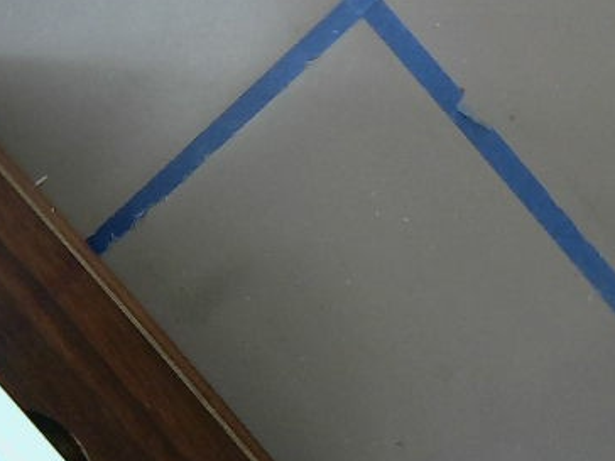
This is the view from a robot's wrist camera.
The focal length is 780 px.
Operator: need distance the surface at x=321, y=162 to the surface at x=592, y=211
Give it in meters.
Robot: approx. 0.107 meters
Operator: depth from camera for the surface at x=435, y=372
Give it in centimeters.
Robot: approx. 32.8 centimeters
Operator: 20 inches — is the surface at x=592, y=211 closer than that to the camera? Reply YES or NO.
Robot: YES
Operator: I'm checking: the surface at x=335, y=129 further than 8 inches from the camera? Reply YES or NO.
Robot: YES
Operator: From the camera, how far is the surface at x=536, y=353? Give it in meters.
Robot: approx. 0.318 meters
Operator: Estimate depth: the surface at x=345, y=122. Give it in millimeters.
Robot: approx. 315 millimeters
